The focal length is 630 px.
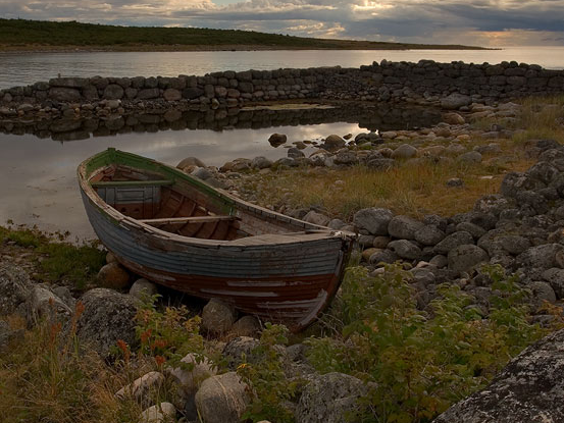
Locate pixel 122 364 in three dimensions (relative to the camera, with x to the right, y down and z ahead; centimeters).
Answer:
(-122, 117, 501)

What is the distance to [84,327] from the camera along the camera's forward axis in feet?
19.4

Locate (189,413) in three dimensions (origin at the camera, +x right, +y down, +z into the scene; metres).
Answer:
(-0.58, 1.27, 4.10)

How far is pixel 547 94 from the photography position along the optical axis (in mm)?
28503

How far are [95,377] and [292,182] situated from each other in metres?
9.40

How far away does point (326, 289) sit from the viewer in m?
7.19

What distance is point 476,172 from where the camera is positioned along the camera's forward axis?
504 inches

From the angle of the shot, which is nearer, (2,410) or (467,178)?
(2,410)

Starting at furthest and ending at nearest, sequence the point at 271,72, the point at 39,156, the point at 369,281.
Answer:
the point at 271,72 → the point at 39,156 → the point at 369,281

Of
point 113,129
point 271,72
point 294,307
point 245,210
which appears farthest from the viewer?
point 271,72

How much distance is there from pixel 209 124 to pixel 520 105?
13083 mm

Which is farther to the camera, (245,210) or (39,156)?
(39,156)

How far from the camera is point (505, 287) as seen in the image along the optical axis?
177 inches

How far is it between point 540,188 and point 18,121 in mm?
23001

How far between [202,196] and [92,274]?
6.84 feet

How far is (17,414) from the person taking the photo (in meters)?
4.76

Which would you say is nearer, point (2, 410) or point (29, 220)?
point (2, 410)

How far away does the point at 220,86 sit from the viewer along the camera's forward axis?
32.9 metres

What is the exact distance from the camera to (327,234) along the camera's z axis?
22.7 feet

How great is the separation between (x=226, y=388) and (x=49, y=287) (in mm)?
5811

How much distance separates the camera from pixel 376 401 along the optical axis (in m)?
3.45

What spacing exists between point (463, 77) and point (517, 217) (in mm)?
24696

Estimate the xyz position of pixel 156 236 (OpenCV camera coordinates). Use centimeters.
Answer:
(-153, 31, 785)
